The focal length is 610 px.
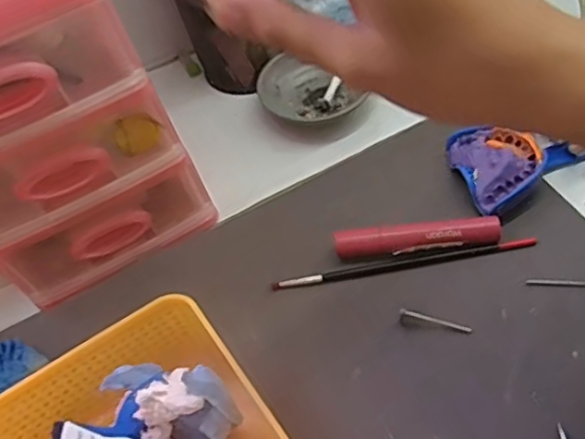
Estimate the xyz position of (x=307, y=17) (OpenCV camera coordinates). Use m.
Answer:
(0.007, -0.069, 0.220)

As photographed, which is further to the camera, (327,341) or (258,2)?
(327,341)

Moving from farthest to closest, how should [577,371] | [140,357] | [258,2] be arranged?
[140,357] > [577,371] > [258,2]

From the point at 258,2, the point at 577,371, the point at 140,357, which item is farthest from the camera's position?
the point at 140,357

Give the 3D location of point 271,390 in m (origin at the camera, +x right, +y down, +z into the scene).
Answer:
(-0.010, 0.099, 0.358)

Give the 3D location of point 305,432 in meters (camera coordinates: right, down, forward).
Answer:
(0.009, 0.118, 0.337)

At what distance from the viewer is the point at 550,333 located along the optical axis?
34.1 centimetres

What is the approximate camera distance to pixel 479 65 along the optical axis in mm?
193

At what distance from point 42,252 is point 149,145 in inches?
3.81

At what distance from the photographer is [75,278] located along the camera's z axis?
0.436 metres

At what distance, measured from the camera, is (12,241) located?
0.398 metres

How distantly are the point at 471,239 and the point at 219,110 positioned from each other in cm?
23.0

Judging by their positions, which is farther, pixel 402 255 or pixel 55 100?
pixel 402 255

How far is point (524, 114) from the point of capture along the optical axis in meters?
0.199

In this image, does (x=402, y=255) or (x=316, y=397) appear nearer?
(x=316, y=397)

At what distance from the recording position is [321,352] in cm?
36.5

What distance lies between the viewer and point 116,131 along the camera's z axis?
1.253ft

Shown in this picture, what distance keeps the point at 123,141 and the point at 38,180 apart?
0.162 ft

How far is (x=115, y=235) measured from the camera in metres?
0.427

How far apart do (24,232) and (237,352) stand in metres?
0.143

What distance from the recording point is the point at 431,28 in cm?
19.4

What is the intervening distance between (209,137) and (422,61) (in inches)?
12.38

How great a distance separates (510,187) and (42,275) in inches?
12.15
